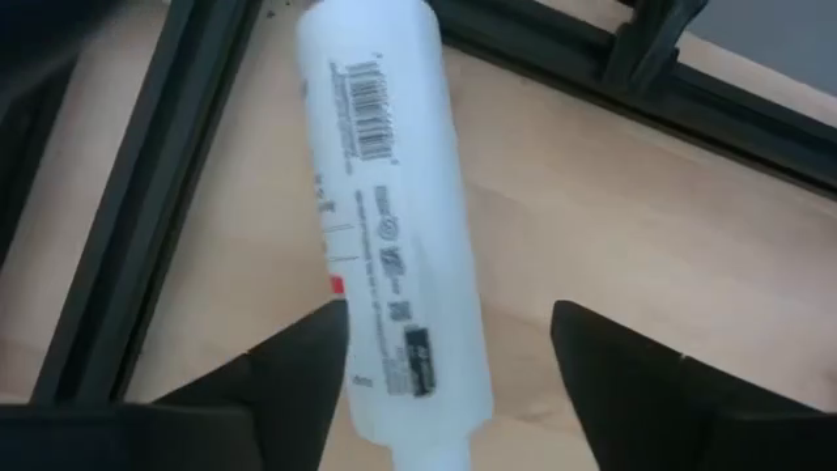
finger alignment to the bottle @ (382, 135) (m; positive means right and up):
[-0.02, 0.04]
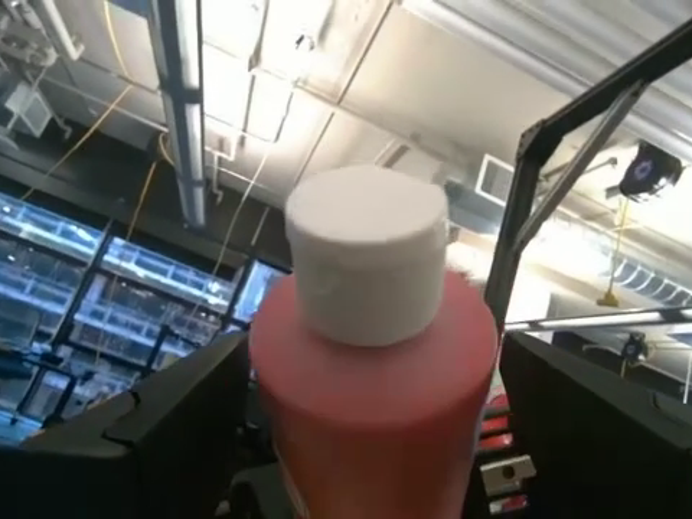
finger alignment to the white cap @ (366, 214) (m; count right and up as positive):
[-0.01, 0.04]
